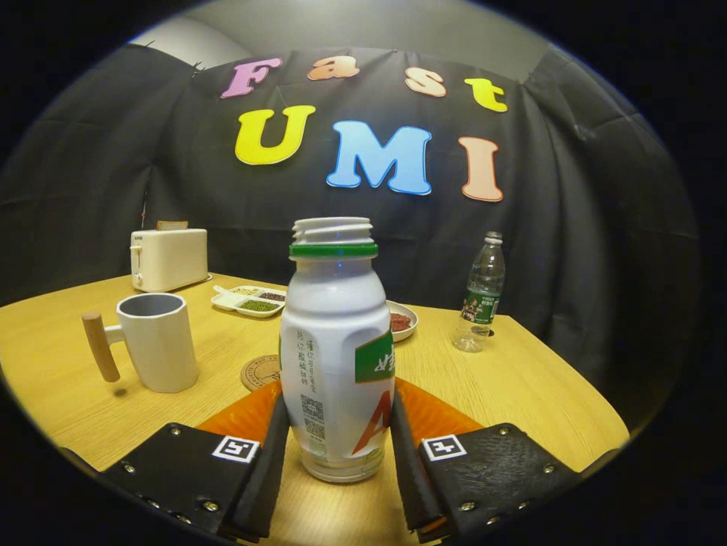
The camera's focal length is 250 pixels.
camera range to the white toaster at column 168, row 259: 50.3 cm
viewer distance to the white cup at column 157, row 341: 16.7 cm
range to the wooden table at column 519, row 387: 25.6 cm
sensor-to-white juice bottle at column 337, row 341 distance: 8.8 cm
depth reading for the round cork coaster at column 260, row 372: 25.5 cm
